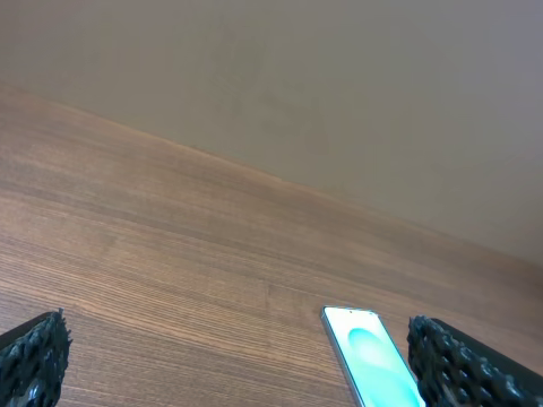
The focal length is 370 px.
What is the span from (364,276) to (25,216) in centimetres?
38.9

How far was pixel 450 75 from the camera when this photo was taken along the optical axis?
567 millimetres

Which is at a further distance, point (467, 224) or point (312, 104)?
point (467, 224)

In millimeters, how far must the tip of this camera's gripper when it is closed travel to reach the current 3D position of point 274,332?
254

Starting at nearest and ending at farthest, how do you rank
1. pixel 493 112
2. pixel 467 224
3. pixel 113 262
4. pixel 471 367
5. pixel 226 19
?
1. pixel 471 367
2. pixel 113 262
3. pixel 226 19
4. pixel 493 112
5. pixel 467 224

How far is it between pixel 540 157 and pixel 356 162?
30.7 cm

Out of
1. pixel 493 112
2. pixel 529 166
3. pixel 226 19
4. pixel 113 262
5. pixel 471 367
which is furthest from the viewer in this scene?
pixel 529 166

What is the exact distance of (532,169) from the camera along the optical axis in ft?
2.143

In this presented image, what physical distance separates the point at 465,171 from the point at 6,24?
29.82 inches

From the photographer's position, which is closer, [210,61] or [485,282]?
[210,61]

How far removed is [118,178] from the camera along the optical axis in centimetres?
44.7

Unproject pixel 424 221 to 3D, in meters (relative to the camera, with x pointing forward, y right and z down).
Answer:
(0.699, 0.282, 0.033)

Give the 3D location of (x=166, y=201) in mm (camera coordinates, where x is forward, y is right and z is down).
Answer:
(445, -129, -2)

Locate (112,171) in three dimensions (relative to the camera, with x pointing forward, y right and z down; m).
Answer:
(0.454, -0.203, -0.041)

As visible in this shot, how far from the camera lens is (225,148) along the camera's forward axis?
2.002 ft

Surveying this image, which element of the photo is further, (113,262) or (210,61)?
(210,61)

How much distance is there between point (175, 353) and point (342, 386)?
0.471 feet

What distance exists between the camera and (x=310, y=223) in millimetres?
539

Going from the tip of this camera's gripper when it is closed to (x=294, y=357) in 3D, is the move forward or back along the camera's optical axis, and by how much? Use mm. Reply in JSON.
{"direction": "forward", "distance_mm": 223}

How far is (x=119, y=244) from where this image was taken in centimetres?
35.0

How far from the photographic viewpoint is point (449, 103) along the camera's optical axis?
23.13 inches

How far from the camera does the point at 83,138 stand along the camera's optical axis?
0.493m

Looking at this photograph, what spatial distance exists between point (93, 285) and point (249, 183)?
1.040ft

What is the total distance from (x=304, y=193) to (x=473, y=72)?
30.9 cm

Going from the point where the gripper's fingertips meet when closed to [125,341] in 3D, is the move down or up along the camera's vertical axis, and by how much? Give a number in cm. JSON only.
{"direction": "down", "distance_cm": 6.9}

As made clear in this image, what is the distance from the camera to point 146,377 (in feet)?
0.820

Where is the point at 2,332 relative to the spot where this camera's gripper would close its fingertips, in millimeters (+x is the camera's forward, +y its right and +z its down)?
(139, -174, 54)
